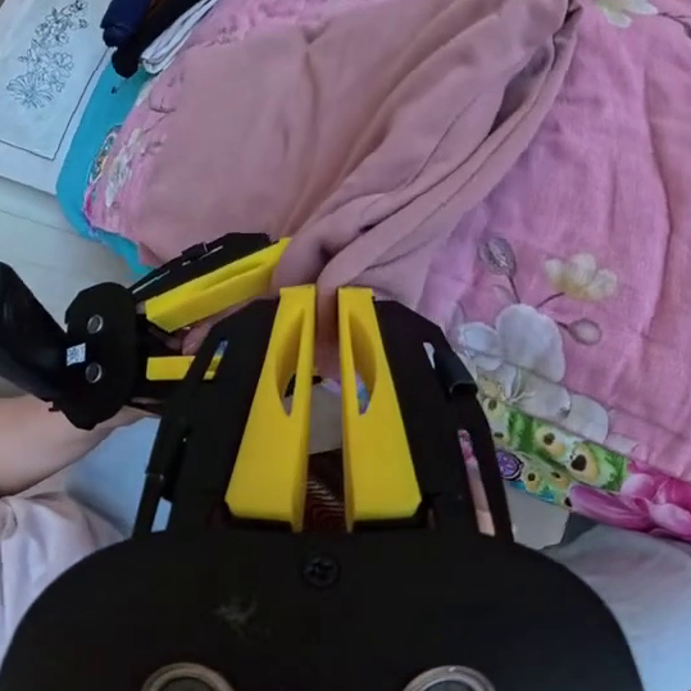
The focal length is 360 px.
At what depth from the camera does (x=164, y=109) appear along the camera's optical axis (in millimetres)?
458

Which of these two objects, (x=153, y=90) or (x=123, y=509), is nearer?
(x=123, y=509)

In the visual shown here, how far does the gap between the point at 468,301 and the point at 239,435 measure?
6.66 inches

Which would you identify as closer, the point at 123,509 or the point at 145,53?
the point at 123,509

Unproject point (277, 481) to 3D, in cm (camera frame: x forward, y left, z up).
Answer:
(6.7, 1.3, -2.6)

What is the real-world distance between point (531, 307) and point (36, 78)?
134.7 cm

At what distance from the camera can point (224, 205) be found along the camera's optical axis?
31.8 cm

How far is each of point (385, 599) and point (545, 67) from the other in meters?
0.251

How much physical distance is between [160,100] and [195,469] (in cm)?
66.2

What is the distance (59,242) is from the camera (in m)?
1.012

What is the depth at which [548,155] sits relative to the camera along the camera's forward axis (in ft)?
0.578

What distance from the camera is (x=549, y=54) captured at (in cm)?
15.2

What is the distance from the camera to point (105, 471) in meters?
0.333

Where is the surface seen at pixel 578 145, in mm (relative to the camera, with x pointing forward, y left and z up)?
(166, -141, 110)

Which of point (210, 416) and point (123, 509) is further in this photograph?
point (123, 509)

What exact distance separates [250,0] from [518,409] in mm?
638

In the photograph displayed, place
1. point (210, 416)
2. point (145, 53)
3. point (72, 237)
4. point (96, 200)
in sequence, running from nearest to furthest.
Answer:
point (210, 416) → point (145, 53) → point (96, 200) → point (72, 237)

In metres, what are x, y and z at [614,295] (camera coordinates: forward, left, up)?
(0.160, -0.142, 0.021)

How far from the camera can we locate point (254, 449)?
0.071 meters

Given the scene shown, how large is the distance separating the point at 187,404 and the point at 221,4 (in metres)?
0.726

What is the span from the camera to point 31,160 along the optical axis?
29.12 inches

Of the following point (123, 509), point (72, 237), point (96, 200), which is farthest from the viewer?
point (72, 237)

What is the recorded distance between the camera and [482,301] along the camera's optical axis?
0.201 meters
